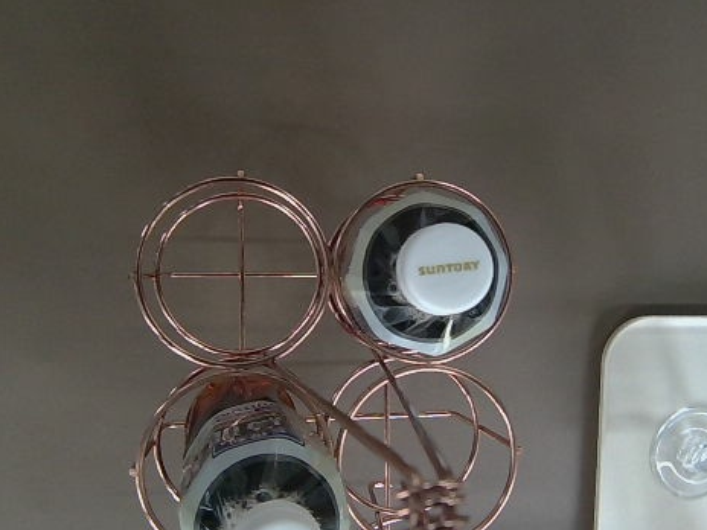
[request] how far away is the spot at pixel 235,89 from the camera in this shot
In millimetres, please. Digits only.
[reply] 455
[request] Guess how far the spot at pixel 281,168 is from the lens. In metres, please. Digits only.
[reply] 0.46
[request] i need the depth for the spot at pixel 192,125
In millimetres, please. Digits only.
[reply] 453
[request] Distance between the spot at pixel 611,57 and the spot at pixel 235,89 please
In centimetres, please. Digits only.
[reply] 26
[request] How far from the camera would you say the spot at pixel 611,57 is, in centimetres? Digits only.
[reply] 49
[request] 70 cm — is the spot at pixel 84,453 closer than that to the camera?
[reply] yep
